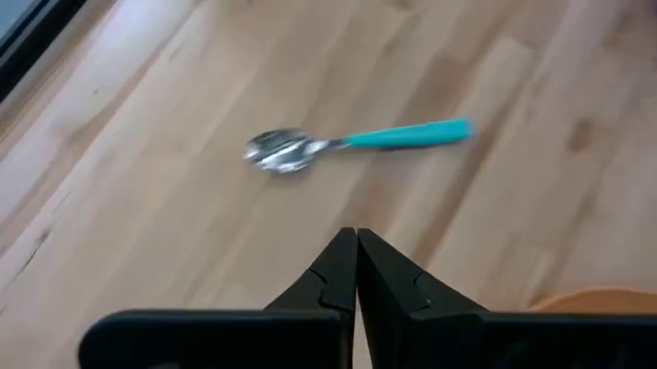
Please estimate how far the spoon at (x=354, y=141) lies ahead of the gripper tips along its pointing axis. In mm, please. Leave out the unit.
192
